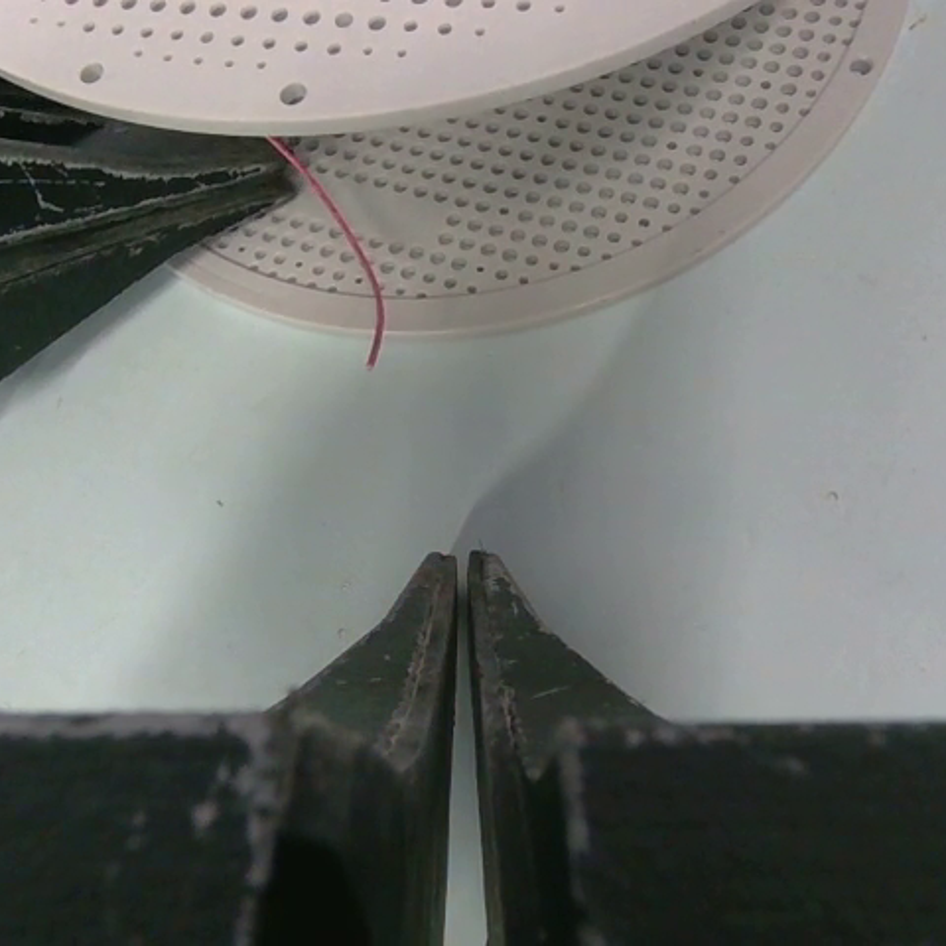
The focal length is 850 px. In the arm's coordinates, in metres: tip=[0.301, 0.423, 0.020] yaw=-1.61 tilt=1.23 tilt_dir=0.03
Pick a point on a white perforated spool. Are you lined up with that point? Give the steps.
White perforated spool: pixel (529, 207)
Going straight down, the gripper lands at: (465, 578)
Gap right in the image ≈ 0.014 m
Gap up in the image ≈ 0.076 m
Image right, in the arm's axes = (cos(yaw), sin(yaw)) = (cos(-1.61), sin(-1.61)) = (-0.039, -0.999)
Image up, in the arm's axes = (-sin(yaw), cos(yaw)) = (0.999, -0.039)
Move = gap right × image right + gap up × image up = 0.014 × (-0.039, -0.999) + 0.076 × (0.999, -0.039) = (0.075, -0.017) m
New position = tip + move = (0.301, 0.423) + (0.075, -0.017) = (0.376, 0.406) m
Distance to move = √(0.075² + (-0.017)²) = 0.077 m
Lined up (within 0.02 m)? 0.077 ≥ 0.02, so no
